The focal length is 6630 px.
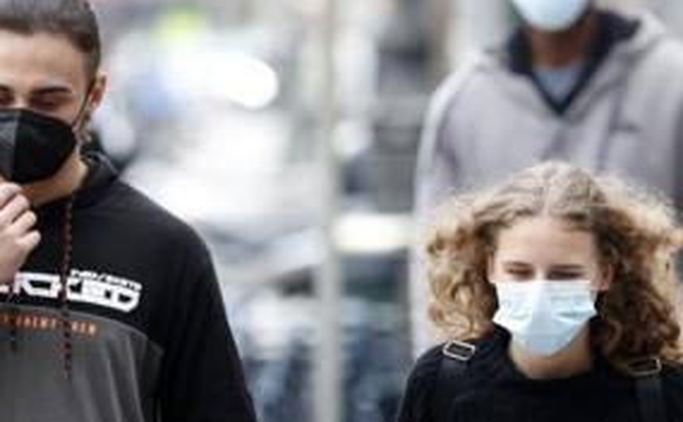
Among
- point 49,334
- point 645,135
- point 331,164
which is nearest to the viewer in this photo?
point 49,334

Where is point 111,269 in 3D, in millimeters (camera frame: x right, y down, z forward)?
(-323, 82, 9312)

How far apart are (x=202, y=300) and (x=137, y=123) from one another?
211ft

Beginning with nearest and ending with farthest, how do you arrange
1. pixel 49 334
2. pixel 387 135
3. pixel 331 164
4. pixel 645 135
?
pixel 49 334, pixel 645 135, pixel 331 164, pixel 387 135

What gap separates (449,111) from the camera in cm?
1442

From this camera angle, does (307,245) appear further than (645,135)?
Yes

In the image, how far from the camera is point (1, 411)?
925cm

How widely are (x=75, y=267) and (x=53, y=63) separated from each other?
0.29 metres

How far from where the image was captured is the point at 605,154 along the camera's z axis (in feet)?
46.4

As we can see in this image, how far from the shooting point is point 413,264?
15.0m

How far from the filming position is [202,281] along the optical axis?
374 inches

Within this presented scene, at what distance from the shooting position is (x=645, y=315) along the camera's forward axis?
9.40 meters

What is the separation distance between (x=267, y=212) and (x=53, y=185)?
42429 mm

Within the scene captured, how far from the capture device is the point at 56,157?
30.0 ft

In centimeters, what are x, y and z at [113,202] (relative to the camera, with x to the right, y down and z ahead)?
(-32, -1, 944)

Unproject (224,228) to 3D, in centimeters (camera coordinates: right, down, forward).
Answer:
(-84, 13, 4739)

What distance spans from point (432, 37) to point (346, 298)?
36.7 feet

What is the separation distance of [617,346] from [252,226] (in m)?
39.2

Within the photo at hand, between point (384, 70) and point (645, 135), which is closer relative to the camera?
point (645, 135)

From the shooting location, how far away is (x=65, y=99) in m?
9.22

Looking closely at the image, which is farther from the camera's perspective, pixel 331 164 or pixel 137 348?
pixel 331 164

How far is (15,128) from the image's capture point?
9088 millimetres

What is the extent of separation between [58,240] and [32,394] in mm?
226
